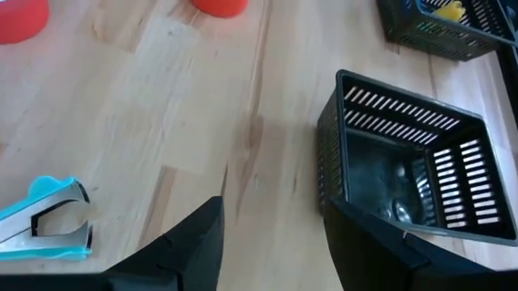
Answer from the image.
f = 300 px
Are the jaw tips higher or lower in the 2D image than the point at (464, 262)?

In the 2D image, the jaw tips appear higher than the point at (464, 262).

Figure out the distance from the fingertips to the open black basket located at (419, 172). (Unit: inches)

9.0 in.

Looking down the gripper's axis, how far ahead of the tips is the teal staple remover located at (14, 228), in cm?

3.2 cm.

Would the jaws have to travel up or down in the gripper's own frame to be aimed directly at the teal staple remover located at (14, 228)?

It's down in the gripper's frame.

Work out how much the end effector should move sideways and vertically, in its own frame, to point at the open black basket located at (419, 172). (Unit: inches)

You'd move 5.9 in to the right and 2.1 in down.

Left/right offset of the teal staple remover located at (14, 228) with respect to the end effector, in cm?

Estimate: 13.2 cm to the left.

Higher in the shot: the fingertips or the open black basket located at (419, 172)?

In the shot, the open black basket located at (419, 172) appears higher than the fingertips.

